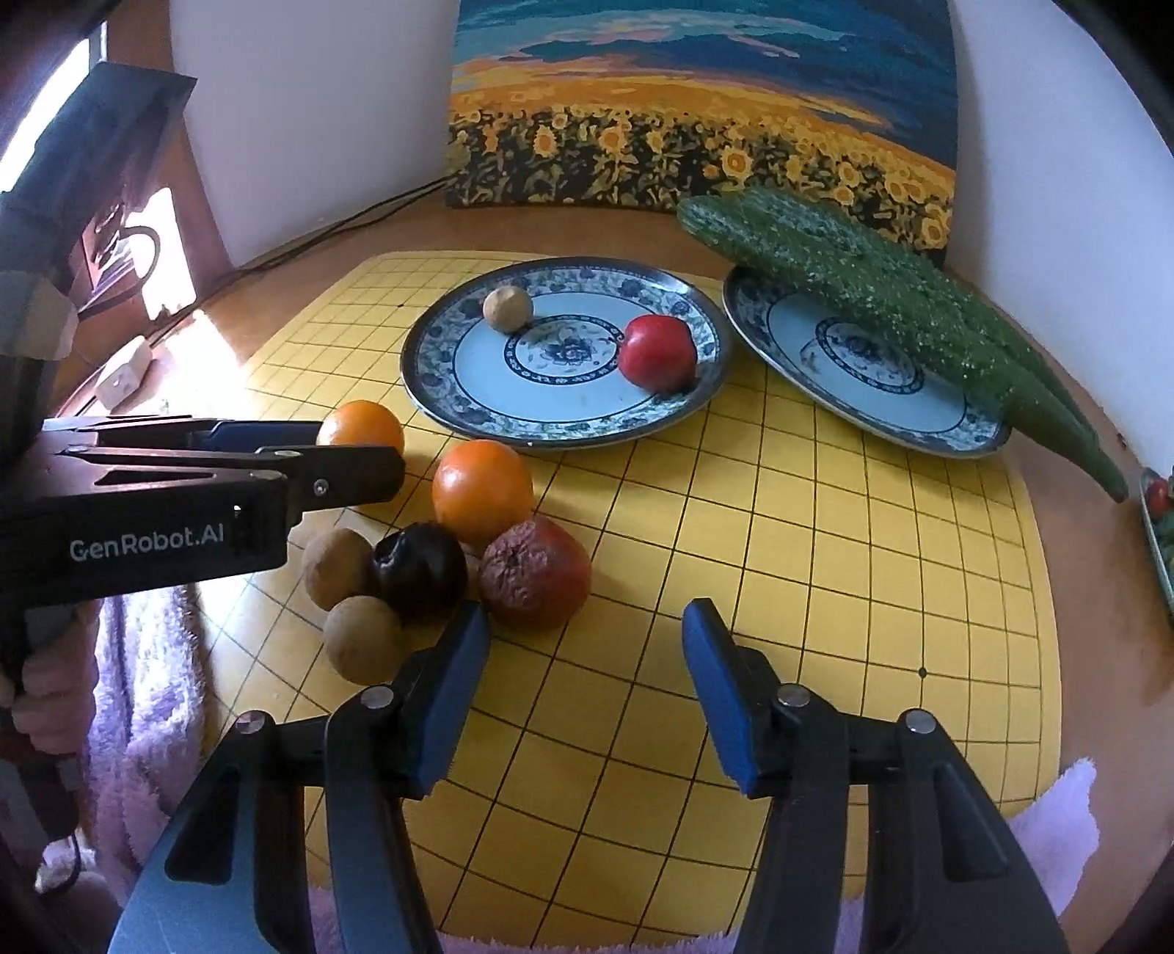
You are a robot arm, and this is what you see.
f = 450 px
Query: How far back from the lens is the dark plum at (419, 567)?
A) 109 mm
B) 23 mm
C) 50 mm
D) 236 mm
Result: A
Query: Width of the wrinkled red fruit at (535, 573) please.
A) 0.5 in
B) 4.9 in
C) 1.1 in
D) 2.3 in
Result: C
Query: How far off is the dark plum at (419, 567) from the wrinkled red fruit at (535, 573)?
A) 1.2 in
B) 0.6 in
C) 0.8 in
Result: A
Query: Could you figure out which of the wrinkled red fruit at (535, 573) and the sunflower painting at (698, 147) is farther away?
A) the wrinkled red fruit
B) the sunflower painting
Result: B
